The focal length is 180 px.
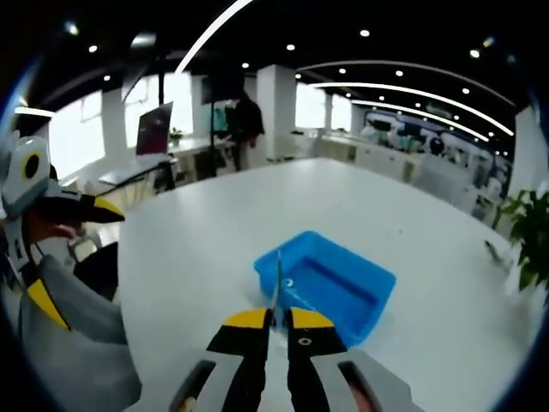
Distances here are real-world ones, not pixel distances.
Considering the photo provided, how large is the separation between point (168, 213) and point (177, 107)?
13.034ft

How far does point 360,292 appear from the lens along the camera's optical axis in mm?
248

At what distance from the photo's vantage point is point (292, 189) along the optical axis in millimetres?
631

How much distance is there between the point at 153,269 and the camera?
0.278 metres

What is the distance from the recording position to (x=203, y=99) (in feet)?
5.152

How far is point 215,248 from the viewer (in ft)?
1.132

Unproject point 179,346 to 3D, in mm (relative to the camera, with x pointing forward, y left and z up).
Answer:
(165, 125, -164)

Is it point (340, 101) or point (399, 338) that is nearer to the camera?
point (399, 338)

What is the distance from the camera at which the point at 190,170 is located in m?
2.592

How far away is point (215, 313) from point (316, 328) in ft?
0.646

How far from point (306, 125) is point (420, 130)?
10.463ft

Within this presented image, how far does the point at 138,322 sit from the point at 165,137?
65.7 centimetres

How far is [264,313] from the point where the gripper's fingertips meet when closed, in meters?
0.037

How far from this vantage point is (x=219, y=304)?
0.768 feet

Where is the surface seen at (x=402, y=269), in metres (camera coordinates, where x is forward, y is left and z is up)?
(0.287, -0.249, -0.102)

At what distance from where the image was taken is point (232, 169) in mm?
2322

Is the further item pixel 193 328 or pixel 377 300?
pixel 377 300

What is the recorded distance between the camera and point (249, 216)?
1.501ft

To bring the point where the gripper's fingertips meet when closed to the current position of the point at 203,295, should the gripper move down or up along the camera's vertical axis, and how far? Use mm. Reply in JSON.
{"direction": "down", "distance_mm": 56}

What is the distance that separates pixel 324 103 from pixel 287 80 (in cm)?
210.7

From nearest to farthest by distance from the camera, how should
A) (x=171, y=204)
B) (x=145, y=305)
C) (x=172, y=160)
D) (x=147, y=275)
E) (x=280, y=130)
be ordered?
1. (x=145, y=305)
2. (x=147, y=275)
3. (x=171, y=204)
4. (x=172, y=160)
5. (x=280, y=130)

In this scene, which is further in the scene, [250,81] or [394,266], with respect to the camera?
[250,81]

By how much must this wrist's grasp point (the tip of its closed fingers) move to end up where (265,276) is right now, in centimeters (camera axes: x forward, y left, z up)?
(10.7, 1.9, -1.6)

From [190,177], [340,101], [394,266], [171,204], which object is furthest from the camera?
[340,101]

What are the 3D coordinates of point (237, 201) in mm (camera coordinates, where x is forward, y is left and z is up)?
(535, 120, 51)

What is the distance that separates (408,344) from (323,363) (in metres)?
0.238

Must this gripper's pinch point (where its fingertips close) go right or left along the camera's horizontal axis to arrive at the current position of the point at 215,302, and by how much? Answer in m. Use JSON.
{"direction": "left", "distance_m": 0.094}
